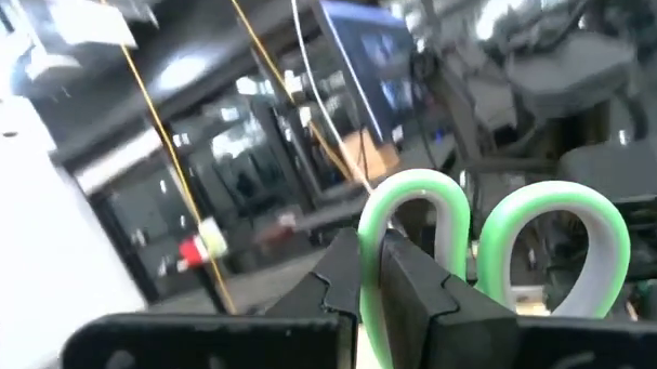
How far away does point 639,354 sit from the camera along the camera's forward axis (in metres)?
0.034

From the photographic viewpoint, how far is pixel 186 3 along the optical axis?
3153 millimetres

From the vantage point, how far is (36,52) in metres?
3.119

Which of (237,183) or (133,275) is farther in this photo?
(133,275)

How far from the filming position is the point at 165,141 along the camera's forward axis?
12.346ft

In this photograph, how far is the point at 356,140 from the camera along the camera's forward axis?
3.813ft

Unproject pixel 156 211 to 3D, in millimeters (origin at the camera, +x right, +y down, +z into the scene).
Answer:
(-1970, 310, 4050)

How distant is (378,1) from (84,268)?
4265 millimetres

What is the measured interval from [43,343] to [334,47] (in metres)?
4.518

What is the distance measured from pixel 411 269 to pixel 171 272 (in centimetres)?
287.2

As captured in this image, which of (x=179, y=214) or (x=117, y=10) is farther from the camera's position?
(x=179, y=214)

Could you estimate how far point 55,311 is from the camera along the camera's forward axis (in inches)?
149.21

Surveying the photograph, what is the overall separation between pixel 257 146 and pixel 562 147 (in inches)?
135.20

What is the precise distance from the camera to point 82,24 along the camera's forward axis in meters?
3.026

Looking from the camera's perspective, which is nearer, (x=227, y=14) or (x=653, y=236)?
(x=653, y=236)

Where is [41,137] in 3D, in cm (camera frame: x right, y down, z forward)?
(-330.1, -53.6, 408.2)

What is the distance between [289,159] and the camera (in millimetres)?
1180
